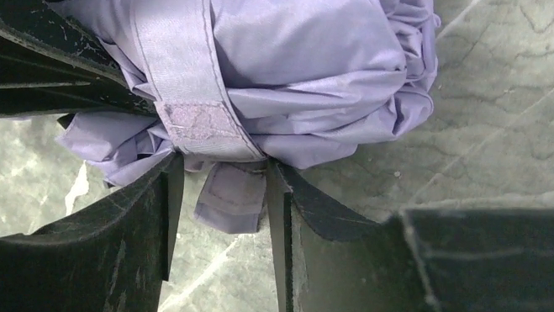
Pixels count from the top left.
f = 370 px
Measured at the fingertips, my distance to the fabric at (324, 22) is 7.9 centimeters.
Aligning the TCP with the strap at (171, 14) requires a shift to the left.
Ignoring sideways offset, the strap at (171, 14) is ahead of the fingertips along the gripper's axis by 1.0 centimeters.
